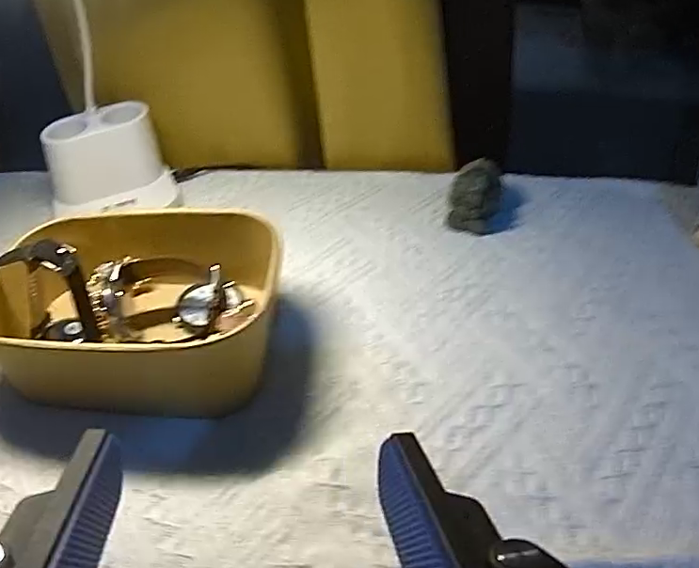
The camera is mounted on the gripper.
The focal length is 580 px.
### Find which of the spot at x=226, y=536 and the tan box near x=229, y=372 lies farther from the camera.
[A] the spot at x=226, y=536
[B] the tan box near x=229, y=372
B

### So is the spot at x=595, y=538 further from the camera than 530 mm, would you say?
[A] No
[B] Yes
A

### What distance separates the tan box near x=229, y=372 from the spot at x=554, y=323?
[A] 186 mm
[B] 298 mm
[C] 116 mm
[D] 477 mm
A

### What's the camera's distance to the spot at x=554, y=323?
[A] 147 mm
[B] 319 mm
B

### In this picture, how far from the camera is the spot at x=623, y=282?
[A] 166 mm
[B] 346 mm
B

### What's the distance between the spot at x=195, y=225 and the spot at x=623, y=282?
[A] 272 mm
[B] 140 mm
A

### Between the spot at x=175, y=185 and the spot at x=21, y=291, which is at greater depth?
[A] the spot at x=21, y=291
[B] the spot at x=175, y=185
B

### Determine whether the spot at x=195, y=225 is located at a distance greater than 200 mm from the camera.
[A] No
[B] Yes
B

